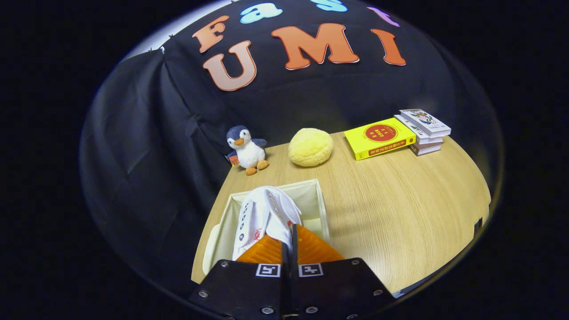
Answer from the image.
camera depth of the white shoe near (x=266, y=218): 14 cm
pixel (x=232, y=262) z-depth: 7 cm
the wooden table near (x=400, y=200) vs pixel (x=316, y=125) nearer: the wooden table near (x=400, y=200)
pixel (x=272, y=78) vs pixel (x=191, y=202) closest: pixel (x=272, y=78)
